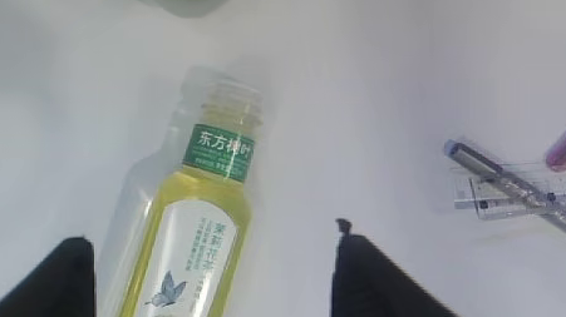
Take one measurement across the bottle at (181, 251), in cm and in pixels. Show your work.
Physical span ~ 5.6 cm
Edges: (143, 240), (235, 268)
Span in the image = sqrt((235 - 143)**2 + (268 - 240)**2) = 96 px
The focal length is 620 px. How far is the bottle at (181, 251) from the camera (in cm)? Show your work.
Depth = focal length * physical span / span in the image = 620 * 5.6 / 96 = 36.2 cm
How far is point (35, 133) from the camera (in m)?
0.412
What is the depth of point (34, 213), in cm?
40.7
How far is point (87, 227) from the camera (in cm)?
40.8
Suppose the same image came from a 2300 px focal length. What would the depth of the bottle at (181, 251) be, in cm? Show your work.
Depth = focal length * physical span / span in the image = 2300 * 5.6 / 96 = 134.2 cm
